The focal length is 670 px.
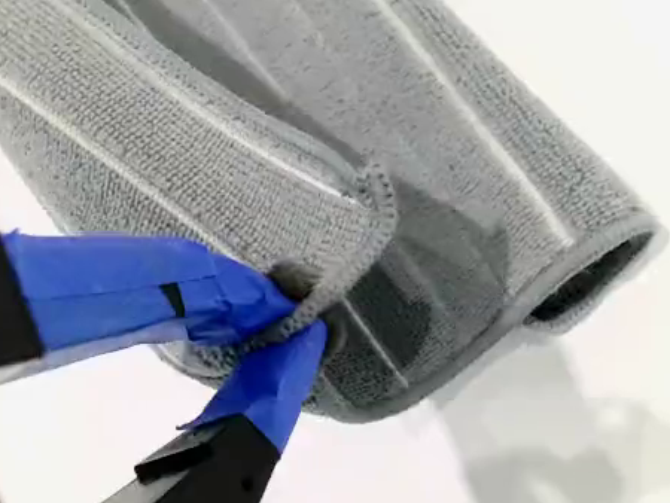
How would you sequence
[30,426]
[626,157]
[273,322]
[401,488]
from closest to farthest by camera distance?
[273,322]
[626,157]
[401,488]
[30,426]

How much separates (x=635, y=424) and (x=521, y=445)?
1.37 inches

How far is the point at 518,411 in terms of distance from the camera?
0.203 m

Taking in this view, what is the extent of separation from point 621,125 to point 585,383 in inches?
2.87

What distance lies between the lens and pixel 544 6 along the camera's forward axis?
17.8 centimetres

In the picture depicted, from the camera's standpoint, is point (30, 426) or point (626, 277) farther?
point (30, 426)

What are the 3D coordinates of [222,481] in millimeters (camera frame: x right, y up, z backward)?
(-16, -33, -98)

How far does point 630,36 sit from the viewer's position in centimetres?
16.8

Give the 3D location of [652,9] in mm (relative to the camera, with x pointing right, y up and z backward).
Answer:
(78, 60, -164)

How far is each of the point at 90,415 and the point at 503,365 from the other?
214mm

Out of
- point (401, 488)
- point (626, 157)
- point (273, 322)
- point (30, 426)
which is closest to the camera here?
point (273, 322)

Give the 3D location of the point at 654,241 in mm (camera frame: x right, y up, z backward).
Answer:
(83, 3, -171)

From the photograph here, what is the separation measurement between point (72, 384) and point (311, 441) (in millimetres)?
147

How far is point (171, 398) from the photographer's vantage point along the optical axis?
296 millimetres

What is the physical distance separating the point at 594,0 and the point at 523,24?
0.019 metres

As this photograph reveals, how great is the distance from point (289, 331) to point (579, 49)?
0.355 feet

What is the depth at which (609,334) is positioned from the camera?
184 mm

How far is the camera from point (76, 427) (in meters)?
0.335

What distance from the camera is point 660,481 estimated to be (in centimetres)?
18.3

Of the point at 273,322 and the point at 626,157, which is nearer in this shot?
the point at 273,322

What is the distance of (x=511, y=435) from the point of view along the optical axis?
205mm

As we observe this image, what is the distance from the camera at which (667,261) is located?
17.2 cm

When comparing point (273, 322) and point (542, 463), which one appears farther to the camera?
point (542, 463)
